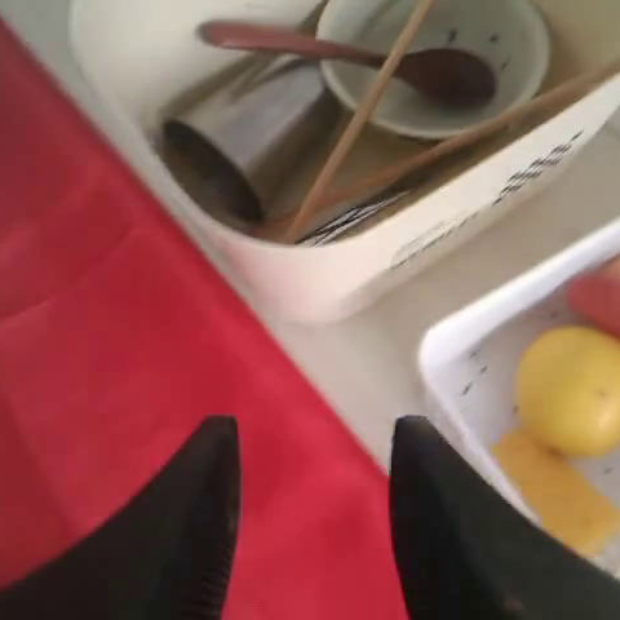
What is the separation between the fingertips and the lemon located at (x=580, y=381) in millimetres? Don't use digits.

Two hundred nine millimetres

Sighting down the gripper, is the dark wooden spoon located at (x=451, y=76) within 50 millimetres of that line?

No

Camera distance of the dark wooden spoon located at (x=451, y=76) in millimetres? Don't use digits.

Three hundred eighty-two millimetres

